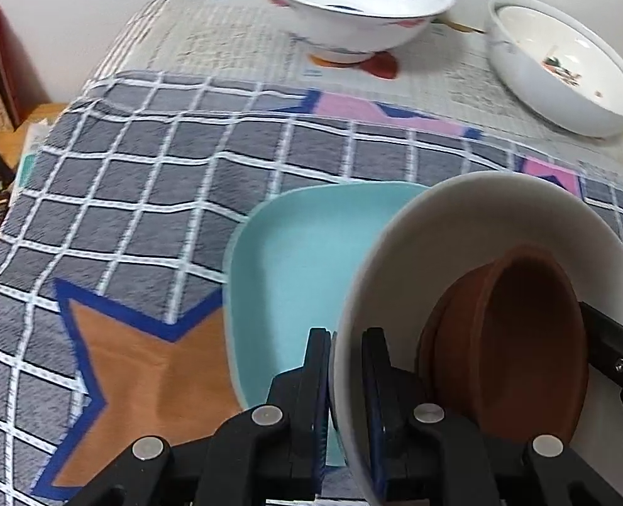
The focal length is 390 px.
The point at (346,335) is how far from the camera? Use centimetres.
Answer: 9
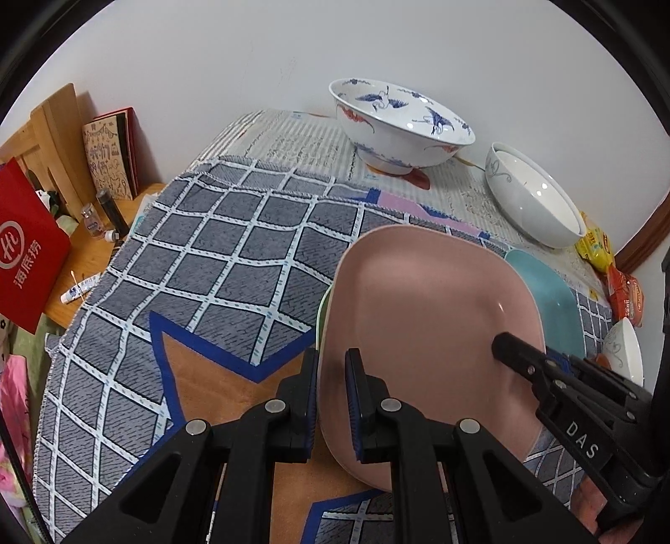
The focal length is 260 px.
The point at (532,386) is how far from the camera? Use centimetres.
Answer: 10
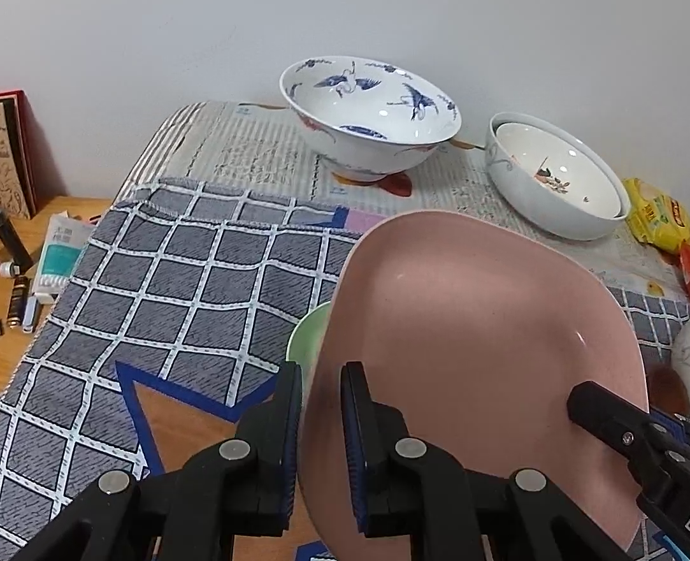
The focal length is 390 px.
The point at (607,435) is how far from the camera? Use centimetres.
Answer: 12
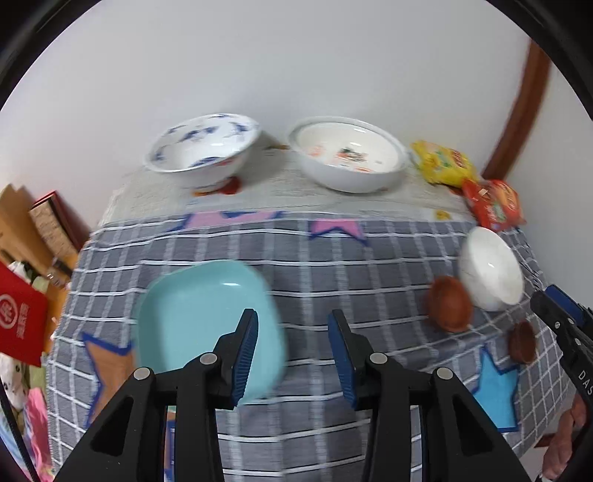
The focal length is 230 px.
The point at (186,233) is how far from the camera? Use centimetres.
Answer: 27
